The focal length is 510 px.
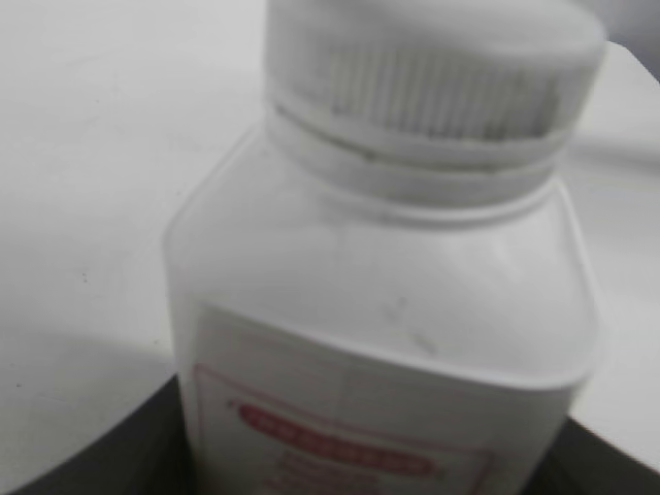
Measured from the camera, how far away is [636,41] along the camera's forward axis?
53.4 cm

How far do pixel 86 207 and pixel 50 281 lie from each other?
46 millimetres

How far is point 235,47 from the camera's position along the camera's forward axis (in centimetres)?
40.3

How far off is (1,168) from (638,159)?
0.342 meters

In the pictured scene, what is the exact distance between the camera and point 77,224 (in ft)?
0.673

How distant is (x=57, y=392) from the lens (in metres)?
0.143

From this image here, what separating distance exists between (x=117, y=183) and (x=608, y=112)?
326 millimetres

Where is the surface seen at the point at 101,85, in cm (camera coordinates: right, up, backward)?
(-14.1, 9.0, -31.6)

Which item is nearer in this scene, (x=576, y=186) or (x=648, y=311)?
(x=648, y=311)

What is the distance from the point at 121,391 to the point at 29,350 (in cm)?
3.3

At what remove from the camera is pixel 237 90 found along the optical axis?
0.340 meters

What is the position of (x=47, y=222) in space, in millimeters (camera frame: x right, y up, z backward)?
(-112, 3, -204)

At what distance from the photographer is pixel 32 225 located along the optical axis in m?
0.201

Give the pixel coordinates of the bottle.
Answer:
(393,340)

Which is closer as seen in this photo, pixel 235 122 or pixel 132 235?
pixel 132 235

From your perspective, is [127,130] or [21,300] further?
[127,130]

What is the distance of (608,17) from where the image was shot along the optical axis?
52.8cm

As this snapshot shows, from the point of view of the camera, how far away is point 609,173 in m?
0.290
